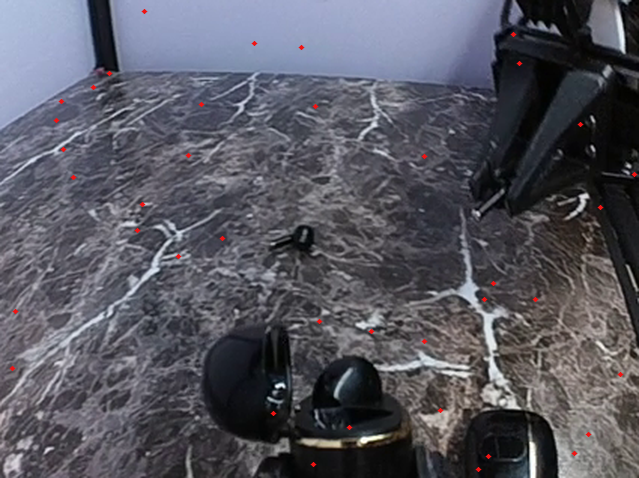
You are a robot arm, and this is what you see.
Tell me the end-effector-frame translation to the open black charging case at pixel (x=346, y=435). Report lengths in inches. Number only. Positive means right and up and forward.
(-0.1, 0.9, -0.3)
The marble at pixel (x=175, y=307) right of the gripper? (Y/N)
N
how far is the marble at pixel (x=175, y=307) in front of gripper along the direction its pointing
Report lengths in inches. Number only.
7.8
